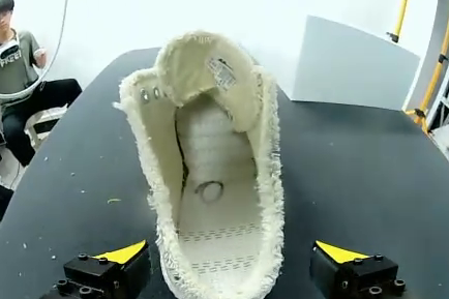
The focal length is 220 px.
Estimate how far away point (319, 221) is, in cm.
17.1
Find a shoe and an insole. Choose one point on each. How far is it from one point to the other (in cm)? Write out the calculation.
Shoe: pixel (201, 110), depth ≈ 16.8 cm
Insole: pixel (218, 216), depth ≈ 15.9 cm
Gap in the image plane ≈ 8.3 cm
Depth gap = 16.8 - 15.9 = 0.9 cm
Straight-line distance = √(gap in the image plane² + depth gap²) = √(8.3² + 0.9²) = 8.3 cm
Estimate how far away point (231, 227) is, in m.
0.153
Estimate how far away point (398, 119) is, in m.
0.336
